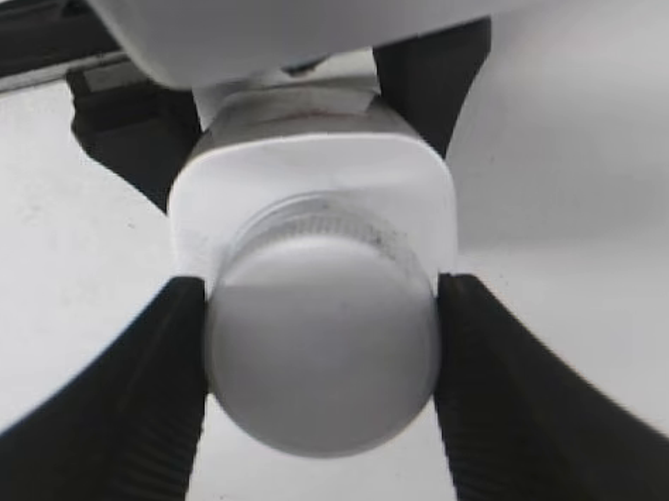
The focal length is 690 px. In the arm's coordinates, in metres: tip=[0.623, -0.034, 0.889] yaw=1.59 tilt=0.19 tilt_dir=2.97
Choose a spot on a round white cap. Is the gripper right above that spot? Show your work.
Round white cap: pixel (321, 345)
Where the gripper would land: (324, 329)
Error right in the image: about -0.001 m
Error up in the image: about 0.004 m
Image right, in the arm's axes = (cos(yaw), sin(yaw)) = (cos(1.59), sin(1.59)) = (-0.019, 1.000)
Image up, in the arm's axes = (-sin(yaw), cos(yaw)) = (-1.000, -0.019)
Move = error right * image right + error up * image up = -0.001 * (-0.019, 1.000) + 0.004 * (-1.000, -0.019) = (-0.004, -0.001) m
New position = tip + move = (0.623, -0.034) + (-0.004, -0.001) = (0.619, -0.035) m
Distance to move = sqrt((-0.004)^2 + (-0.001)^2) = 0.004 m
Lined up (within 0.02 m)? 0.004 < 0.02, so yes
